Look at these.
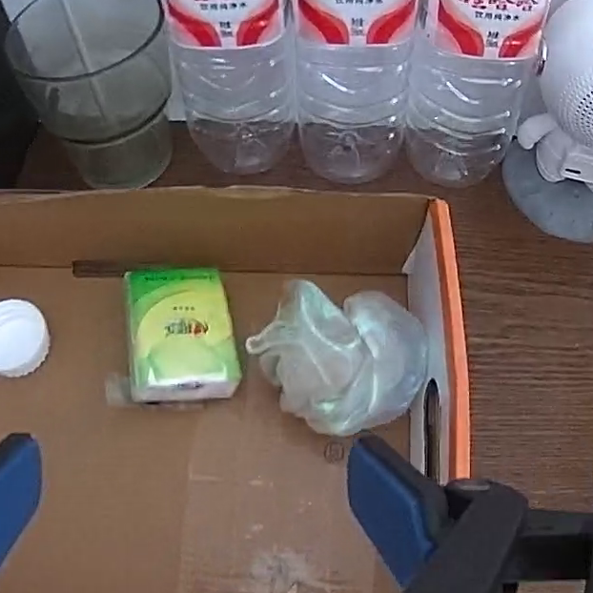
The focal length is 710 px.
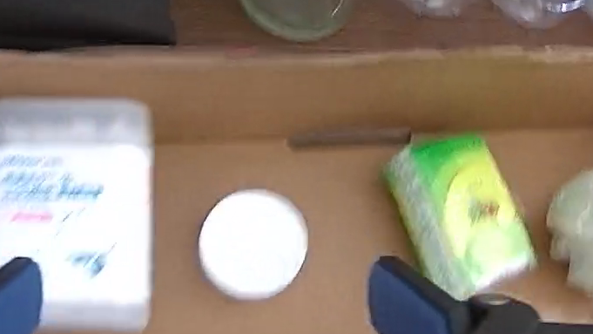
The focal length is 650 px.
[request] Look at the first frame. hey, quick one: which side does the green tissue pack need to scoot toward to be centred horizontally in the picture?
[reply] Right.
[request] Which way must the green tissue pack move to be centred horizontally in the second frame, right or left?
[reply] Left.
